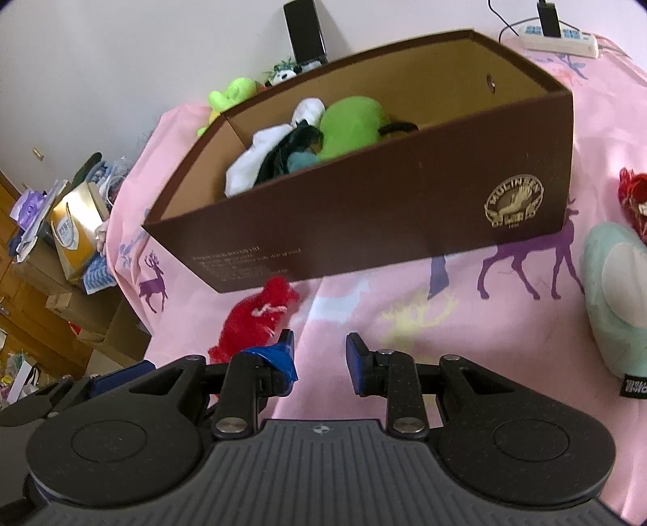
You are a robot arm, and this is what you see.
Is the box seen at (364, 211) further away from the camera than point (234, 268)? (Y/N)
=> N.
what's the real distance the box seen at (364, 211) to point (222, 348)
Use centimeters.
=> Just about 15 centimetres.
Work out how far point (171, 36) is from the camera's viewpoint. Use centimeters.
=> It's 52 centimetres away.
